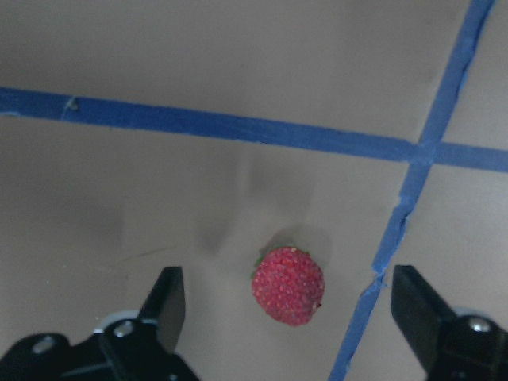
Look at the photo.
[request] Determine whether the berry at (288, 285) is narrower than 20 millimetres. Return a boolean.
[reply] False
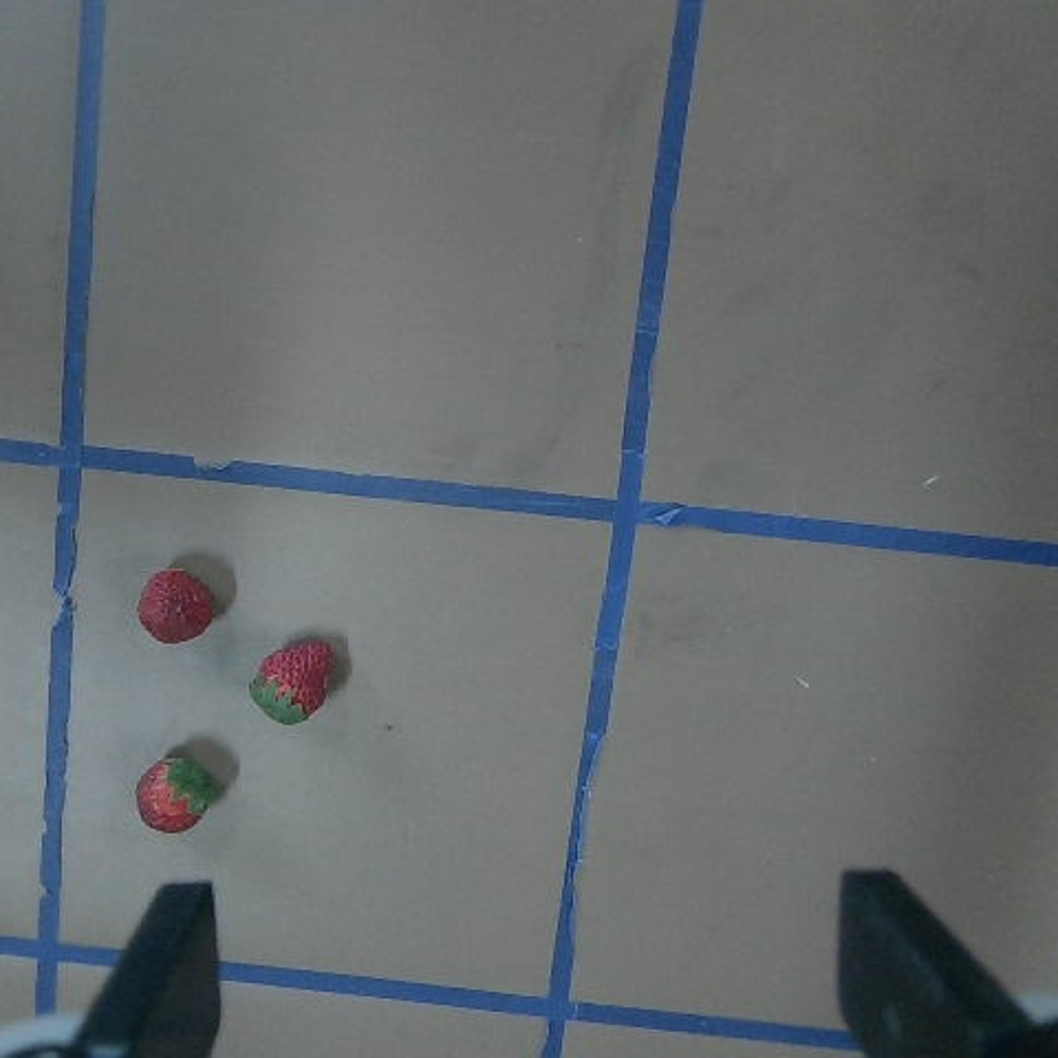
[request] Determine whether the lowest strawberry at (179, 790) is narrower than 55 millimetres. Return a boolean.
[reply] True
